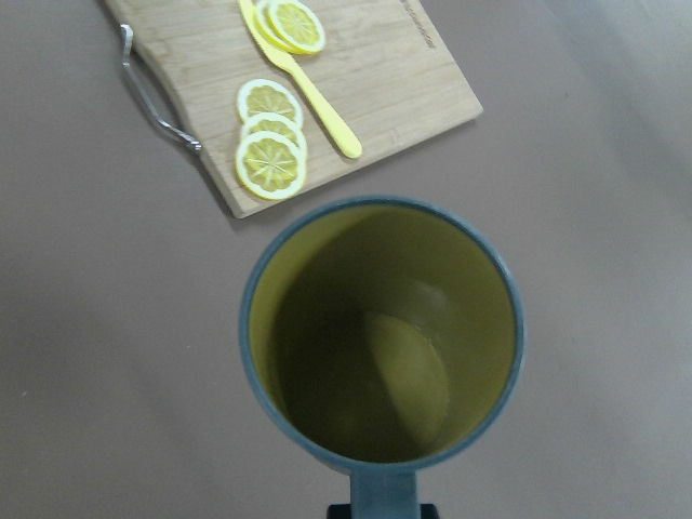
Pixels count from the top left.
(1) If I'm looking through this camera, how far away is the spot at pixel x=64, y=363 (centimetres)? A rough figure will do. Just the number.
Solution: 32
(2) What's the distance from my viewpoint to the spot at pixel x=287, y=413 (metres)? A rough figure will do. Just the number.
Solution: 0.19
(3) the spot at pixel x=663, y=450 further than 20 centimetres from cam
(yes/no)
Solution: yes
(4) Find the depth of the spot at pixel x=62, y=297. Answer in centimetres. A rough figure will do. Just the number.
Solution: 33
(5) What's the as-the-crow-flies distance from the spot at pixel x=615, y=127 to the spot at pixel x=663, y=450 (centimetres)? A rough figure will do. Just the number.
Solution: 44
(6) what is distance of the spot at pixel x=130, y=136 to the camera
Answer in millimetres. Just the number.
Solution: 382
